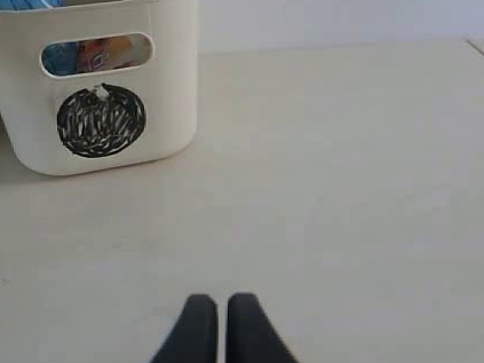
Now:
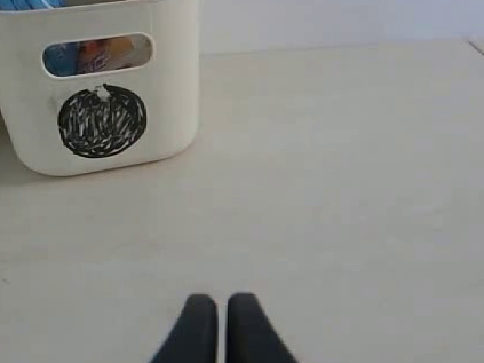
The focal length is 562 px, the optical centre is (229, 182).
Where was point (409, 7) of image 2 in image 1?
[408, 6]
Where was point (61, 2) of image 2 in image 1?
[60, 2]
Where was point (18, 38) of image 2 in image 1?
[17, 37]
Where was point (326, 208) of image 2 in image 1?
[325, 208]
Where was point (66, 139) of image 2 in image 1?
[65, 138]
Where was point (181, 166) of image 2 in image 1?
[180, 166]
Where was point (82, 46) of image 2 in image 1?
[82, 45]
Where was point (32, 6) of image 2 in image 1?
[31, 5]
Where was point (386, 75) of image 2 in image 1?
[385, 74]
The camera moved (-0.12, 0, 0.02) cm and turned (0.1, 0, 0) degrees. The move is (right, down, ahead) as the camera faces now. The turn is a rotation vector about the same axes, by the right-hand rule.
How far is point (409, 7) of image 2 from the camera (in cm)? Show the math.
In image 1: (408, 6)
Lens distortion: small
With the camera's turn undone = (408, 6) rotated by (-0.1, 0, 0) degrees = (408, 7)
Disparity in x = 408 − 409 = -1 px, too small to triangulate
Depth ≈ 65.2 cm
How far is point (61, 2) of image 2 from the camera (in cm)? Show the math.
In image 1: (60, 2)
Lens distortion: small
With the camera's turn undone = (60, 2) rotated by (-0.1, 0, 0) degrees = (60, 3)
Disparity in x = 60 − 61 = -1 px, too small to triangulate
Depth ≈ 52.9 cm
